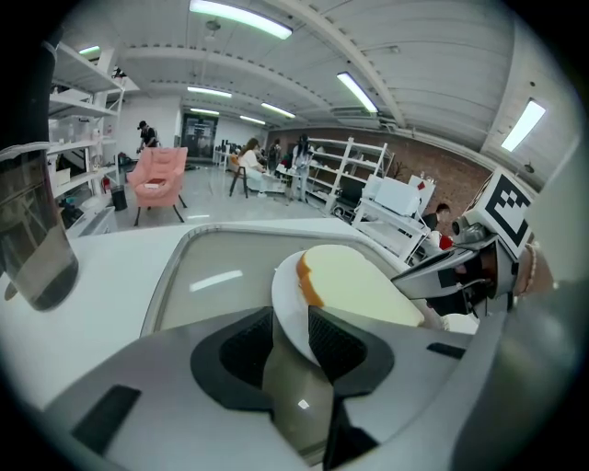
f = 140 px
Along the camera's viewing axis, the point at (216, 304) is 0.1 m out.
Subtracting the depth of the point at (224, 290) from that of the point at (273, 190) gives 3.4 m.
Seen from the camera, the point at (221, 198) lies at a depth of 2.4 m.
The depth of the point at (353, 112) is 2.8 m.
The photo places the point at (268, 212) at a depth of 2.4 m.
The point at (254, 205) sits 2.5 m from the camera.
